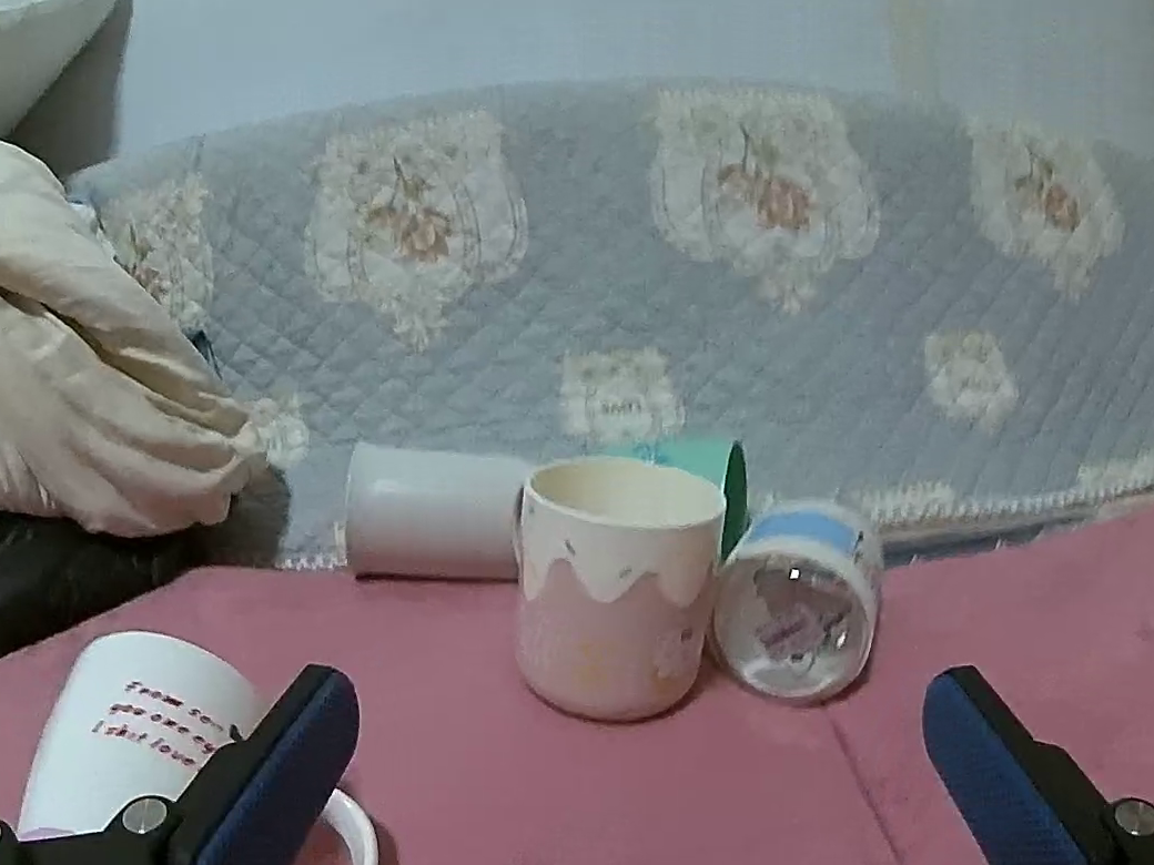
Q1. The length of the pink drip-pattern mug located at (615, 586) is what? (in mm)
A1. It measures roughly 115 mm.

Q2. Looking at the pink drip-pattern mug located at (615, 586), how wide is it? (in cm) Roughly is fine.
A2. 8 cm wide.

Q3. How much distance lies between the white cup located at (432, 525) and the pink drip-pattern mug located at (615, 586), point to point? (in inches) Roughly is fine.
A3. Around 6 in.

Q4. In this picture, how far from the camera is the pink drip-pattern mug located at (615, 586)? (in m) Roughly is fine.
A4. About 0.24 m.

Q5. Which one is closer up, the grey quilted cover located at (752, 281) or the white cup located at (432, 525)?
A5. The white cup sits closer.

